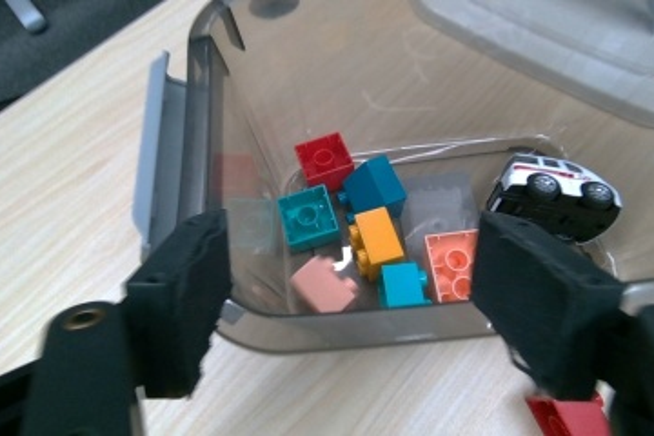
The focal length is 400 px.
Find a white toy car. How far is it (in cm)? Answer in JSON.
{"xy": [549, 191], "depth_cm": 21.2}
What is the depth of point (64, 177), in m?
0.301
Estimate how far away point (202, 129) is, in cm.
14.9
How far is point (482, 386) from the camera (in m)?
0.217
